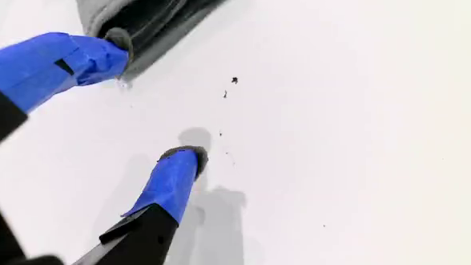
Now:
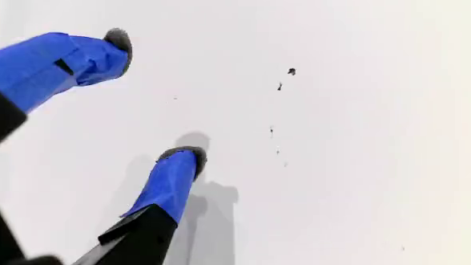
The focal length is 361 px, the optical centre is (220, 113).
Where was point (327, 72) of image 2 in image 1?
[269, 98]
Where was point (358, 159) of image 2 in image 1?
[295, 171]
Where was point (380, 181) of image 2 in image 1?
[312, 188]
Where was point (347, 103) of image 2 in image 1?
[286, 124]
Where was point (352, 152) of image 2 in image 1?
[291, 165]
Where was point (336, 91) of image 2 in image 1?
[277, 114]
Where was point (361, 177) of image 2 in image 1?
[298, 185]
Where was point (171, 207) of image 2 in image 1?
on the gripper
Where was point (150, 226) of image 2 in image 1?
on the gripper
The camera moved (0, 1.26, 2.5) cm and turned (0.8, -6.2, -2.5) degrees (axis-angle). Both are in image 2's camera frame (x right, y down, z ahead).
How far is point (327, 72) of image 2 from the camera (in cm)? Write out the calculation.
In image 1: (269, 98)
Lens distortion: small
Without the rotation = (269, 98) rotated by (-0.8, 6.2, 2.5) degrees = (310, 106)
Disparity in y = 106 - 72 = 34 px
Pixels from centre = 106 - 113 = -7 px
Depth = (focal length * move down - pixels from centre * move ahead) / disparity = (361 * 1.26 - (-7) * 2.5) / 34 = (454.86 - (-17.5)) / 34 = 472.36 / 34 = 13.9 cm
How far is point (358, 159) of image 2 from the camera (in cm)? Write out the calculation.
In image 1: (295, 171)
Lens distortion: small
Without the rotation = (295, 171) rotated by (-0.8, 6.2, 2.5) degrees = (334, 182)
Disparity in x = 334 - 358 = -24 px
Pixels from centre = 334 - 220 = 114 px
Depth = (focal length * move right - pixels from centre * move ahead) / disparity = (361 * 0 - 114 * 2.5) / (-24) = (0 - 285) / (-24) = -285 / (-24) = 11.9 cm
